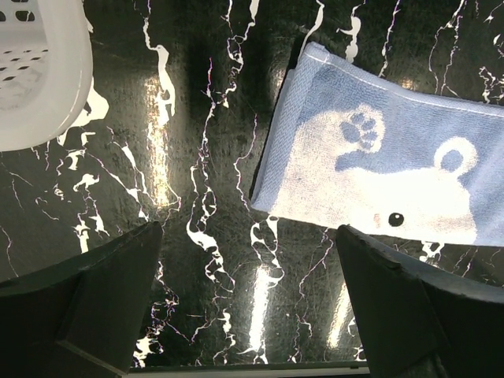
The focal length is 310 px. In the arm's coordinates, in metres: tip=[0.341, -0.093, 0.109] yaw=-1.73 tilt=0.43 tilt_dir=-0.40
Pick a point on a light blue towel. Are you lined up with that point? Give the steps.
Light blue towel: at (373, 155)
Spot straight below the gripper: (237, 161)
Gap right in the picture ≈ 0.104 m
Gap up in the picture ≈ 0.007 m
Picture right, in the arm's axes = (cos(yaw), sin(yaw)) = (cos(-1.73), sin(-1.73)) = (-0.159, -0.987)
Picture up, in the arm's axes = (-sin(yaw), cos(yaw)) = (0.987, -0.159)
Move = gap right × picture right + gap up × picture up = 0.104 × (-0.159, -0.987) + 0.007 × (0.987, -0.159) = (-0.010, -0.104) m
New position = tip + move = (0.341, -0.093) + (-0.010, -0.104) = (0.331, -0.197) m
Length of the move = √((-0.010)² + (-0.104)²) = 0.104 m
Lined up (within 0.02 m)? 0.104 ≥ 0.02, so no
